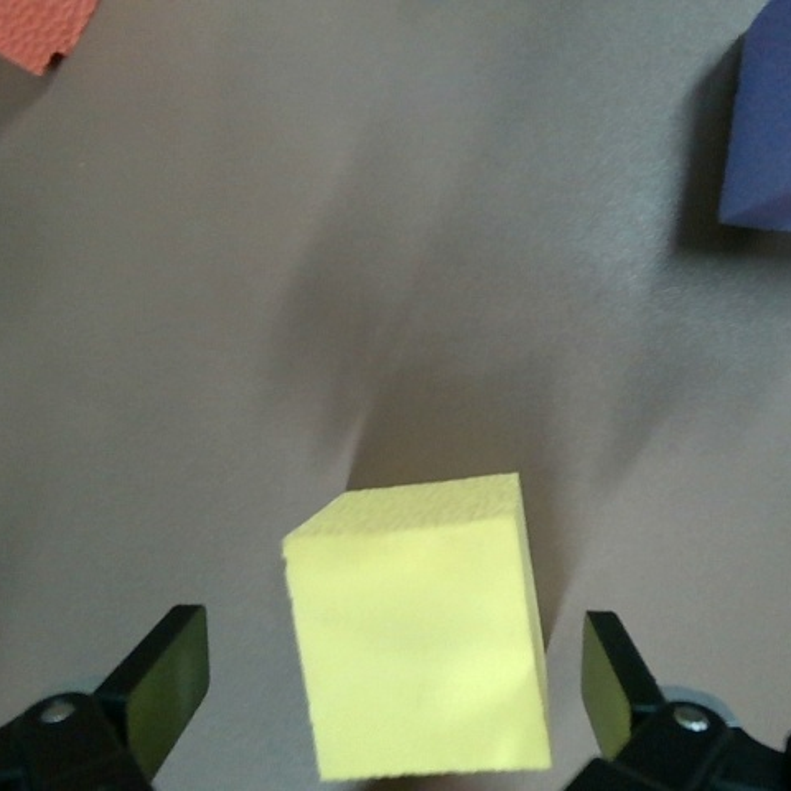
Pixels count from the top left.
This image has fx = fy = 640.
Operator: Scanning the photo from the right edge inward, does the yellow block at [417, 651] show up later than the orange block at [28, 25]?
Robot: No
Operator: In a copy of this image mirrored left-to-right, is the yellow block at [417, 651] to the left or right of the orange block at [28, 25]?
Robot: Left
Operator: Which of the orange block at [28, 25] or the yellow block at [417, 651] sits with a smaller gap to the image's upper border?
Robot: The orange block
